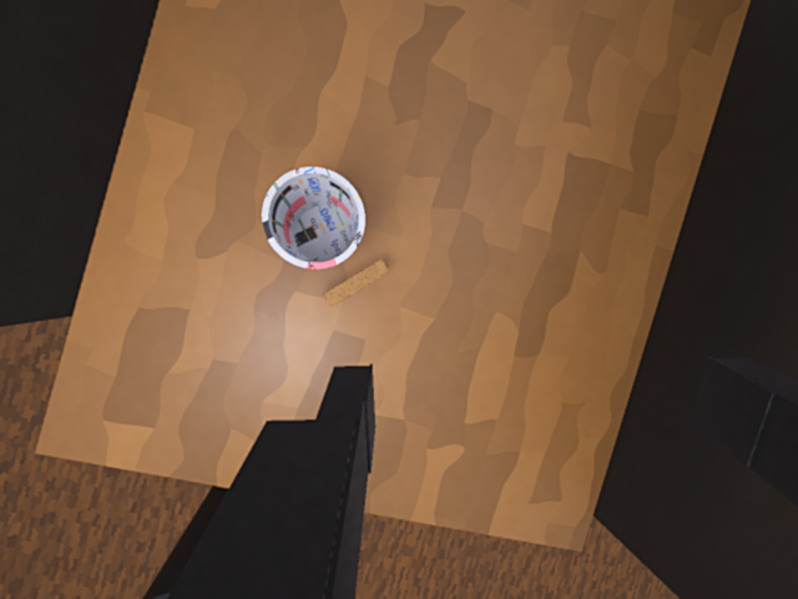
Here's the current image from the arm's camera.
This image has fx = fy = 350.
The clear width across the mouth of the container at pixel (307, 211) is 6.4 cm.
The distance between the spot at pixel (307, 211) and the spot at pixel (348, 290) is 9.0 cm.
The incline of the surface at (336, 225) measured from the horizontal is 0°.
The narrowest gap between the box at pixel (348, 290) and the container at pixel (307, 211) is 1.8 cm.
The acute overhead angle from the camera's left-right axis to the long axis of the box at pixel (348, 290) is 31°.
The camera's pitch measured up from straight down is 10°.
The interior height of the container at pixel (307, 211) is 10.5 cm.
